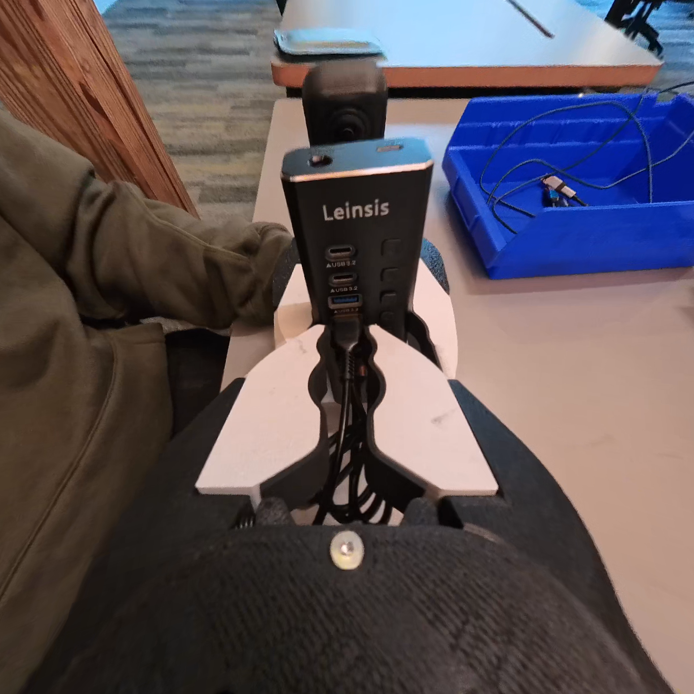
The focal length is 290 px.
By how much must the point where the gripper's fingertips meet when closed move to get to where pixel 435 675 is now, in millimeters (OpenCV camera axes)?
(11, 51, -107)

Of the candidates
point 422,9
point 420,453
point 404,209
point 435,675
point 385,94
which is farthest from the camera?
point 422,9

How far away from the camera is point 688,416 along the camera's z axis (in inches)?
10.60

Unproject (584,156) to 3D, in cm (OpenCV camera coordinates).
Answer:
(34.1, -27.4, 41.8)

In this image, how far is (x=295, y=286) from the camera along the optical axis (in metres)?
0.177

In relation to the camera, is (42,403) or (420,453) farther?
(42,403)

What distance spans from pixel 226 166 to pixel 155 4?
3371 mm

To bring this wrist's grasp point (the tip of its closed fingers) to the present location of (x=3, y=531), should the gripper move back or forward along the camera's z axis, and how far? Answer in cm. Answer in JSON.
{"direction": "forward", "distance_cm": 4.0}

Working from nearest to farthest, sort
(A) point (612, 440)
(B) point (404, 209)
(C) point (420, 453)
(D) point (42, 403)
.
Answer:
(C) point (420, 453), (B) point (404, 209), (D) point (42, 403), (A) point (612, 440)

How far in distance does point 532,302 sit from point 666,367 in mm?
138

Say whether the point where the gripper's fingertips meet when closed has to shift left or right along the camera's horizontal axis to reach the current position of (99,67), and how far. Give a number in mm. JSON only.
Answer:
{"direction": "left", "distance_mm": 466}

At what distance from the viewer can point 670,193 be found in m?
0.384

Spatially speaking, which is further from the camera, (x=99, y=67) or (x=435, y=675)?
(x=99, y=67)

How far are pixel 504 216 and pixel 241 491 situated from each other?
46.9 centimetres

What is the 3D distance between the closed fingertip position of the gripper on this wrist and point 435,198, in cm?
37.4

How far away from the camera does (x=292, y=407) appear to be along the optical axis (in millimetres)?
84

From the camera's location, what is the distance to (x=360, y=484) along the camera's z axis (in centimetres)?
19.8

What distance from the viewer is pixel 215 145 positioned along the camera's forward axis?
1.821 meters

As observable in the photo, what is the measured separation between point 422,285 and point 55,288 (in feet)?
1.010

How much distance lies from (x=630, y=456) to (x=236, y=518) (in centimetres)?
33.5

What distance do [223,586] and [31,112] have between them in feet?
2.925

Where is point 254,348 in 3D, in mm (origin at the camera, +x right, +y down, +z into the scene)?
(-95, 1, 300)

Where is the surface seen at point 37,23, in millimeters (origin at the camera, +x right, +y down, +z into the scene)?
(-482, -503, 453)

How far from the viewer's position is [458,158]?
385mm

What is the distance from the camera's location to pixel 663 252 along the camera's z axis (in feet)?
1.081

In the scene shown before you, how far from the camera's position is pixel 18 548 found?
0.614ft

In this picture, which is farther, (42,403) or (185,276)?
(185,276)
